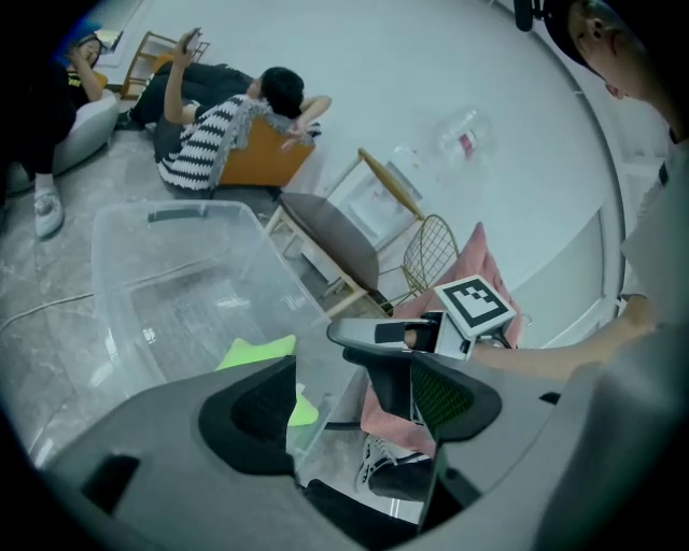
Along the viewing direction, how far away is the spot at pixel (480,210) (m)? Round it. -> 0.87m
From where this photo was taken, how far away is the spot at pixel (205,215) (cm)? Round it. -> 36cm
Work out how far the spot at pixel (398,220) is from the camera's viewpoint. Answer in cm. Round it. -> 79cm
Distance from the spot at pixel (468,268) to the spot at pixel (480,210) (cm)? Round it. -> 77cm
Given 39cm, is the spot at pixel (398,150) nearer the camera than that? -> No
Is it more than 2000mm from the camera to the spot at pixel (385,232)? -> No
